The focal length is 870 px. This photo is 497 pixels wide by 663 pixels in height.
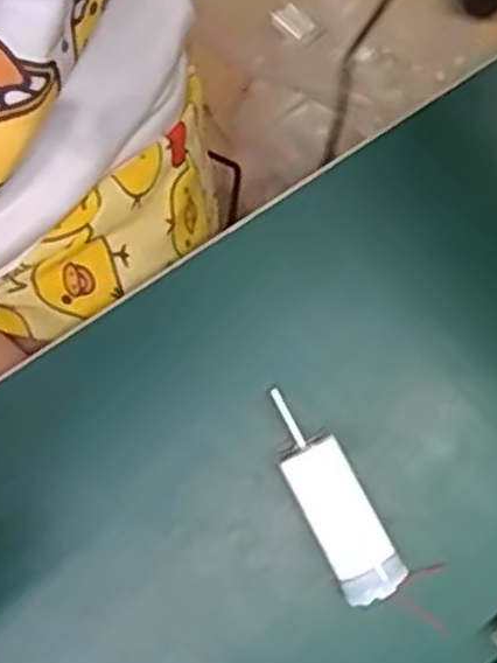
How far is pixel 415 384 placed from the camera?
0.298 meters

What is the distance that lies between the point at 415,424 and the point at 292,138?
686mm

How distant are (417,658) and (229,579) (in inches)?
2.52

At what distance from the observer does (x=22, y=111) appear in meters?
0.379

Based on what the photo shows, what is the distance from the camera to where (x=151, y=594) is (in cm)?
28.7

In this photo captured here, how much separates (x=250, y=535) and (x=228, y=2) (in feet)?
2.398

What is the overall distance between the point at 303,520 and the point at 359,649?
0.043 meters

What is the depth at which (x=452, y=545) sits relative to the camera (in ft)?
0.954

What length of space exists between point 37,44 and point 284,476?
0.204 metres

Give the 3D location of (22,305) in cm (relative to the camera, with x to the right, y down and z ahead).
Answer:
(-12.6, -1.6, 49.1)

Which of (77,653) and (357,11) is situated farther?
(357,11)

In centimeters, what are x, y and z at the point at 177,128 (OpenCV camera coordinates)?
(-4.2, -12.0, 50.7)

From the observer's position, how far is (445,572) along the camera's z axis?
0.289 meters

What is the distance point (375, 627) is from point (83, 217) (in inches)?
10.94

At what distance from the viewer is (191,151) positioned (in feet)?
1.730

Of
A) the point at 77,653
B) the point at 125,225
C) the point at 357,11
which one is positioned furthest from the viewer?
the point at 357,11

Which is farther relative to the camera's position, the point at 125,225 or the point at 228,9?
the point at 228,9

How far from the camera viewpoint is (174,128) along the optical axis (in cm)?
50.6

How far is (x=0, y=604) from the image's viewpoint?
0.285 metres

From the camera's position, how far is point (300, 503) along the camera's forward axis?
0.926 ft

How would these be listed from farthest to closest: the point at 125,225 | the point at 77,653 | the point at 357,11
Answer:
the point at 357,11, the point at 125,225, the point at 77,653

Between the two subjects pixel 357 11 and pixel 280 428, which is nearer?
pixel 280 428

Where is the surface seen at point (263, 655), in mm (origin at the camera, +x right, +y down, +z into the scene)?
(5, 101, 286)
